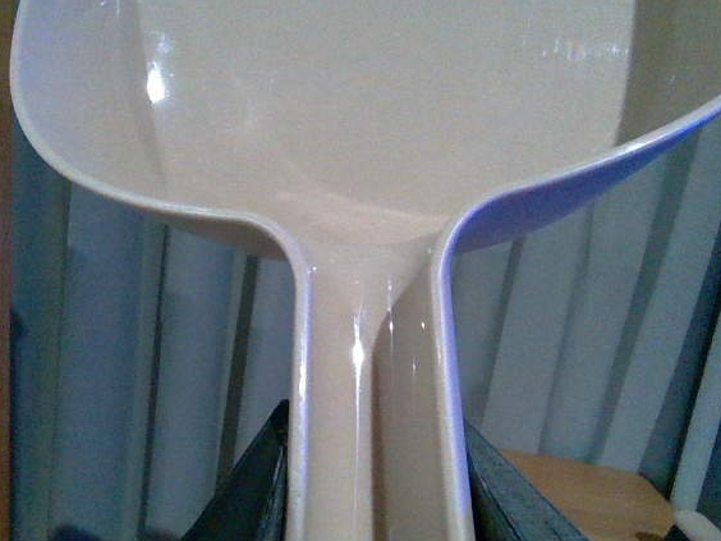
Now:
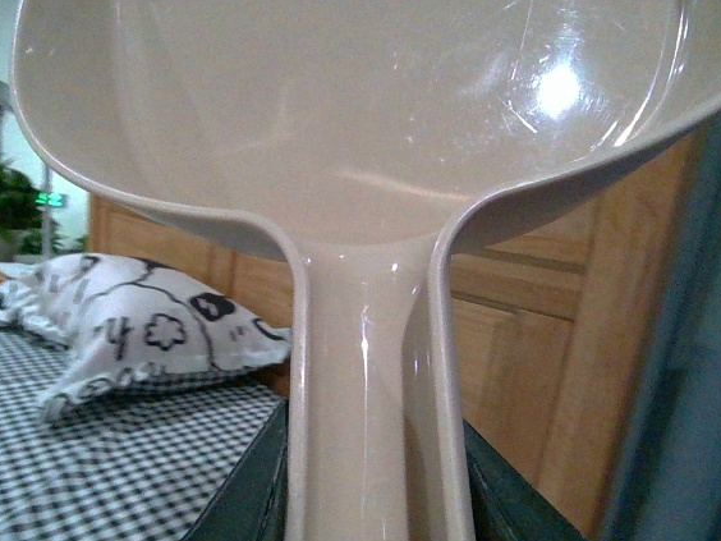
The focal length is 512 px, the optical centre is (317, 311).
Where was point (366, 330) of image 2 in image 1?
[360, 333]
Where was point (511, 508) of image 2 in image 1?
on the gripper
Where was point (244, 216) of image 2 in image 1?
[239, 220]
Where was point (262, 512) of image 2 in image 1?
on the gripper
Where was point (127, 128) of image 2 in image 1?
[123, 130]
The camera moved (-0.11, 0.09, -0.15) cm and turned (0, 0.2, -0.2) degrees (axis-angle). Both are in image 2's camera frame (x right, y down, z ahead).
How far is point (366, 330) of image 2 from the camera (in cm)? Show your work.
In image 1: (360, 333)
Lens distortion: small
With the camera's turn undone = (360, 333) rotated by (0, -0.2, 0.2) degrees = (358, 333)
Shift in x = 358 − 366 = -8 px, too small to triangulate
Depth ≈ 10.1 cm
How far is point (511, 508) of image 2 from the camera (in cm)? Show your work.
In image 1: it moves with the camera, so can't triangulate
Depth ≈ 7.2 cm
